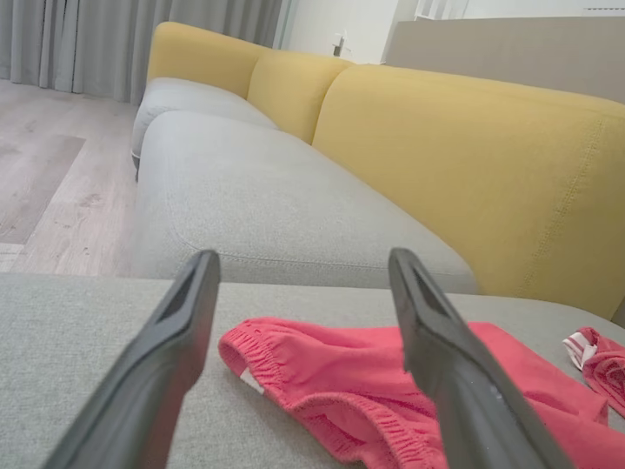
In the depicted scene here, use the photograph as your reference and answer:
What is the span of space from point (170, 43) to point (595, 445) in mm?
2760

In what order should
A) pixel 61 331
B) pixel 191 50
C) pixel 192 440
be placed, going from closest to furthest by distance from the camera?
1. pixel 192 440
2. pixel 61 331
3. pixel 191 50

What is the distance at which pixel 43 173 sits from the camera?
1.49 metres

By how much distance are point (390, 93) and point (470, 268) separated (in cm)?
60.8

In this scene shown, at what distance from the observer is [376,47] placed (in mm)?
1888

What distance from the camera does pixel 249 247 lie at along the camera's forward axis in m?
0.58

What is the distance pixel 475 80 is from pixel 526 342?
76.2 centimetres

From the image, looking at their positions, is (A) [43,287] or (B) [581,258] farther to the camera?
(B) [581,258]

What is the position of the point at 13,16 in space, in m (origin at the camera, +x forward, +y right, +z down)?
(2.766, -2.048, -1.492)

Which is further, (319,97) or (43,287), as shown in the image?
(319,97)

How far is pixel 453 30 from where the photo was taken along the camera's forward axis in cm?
146.5

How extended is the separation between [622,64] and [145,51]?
10.345ft

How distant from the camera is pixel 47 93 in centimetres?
280.8

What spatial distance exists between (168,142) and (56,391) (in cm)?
87.9

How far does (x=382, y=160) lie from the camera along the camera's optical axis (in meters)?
1.17

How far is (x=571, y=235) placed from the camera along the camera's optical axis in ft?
2.35

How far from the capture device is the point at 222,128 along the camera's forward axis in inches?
48.91

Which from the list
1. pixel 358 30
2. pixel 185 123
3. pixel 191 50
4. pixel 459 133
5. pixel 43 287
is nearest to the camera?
pixel 43 287

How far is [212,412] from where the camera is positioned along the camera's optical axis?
0.24m

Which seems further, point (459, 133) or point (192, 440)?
point (459, 133)

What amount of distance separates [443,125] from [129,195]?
1113 millimetres

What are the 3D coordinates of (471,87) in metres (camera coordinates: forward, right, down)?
(0.970, 0.363, -0.336)

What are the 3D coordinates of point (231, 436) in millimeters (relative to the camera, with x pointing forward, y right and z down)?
(231, -44, 110)
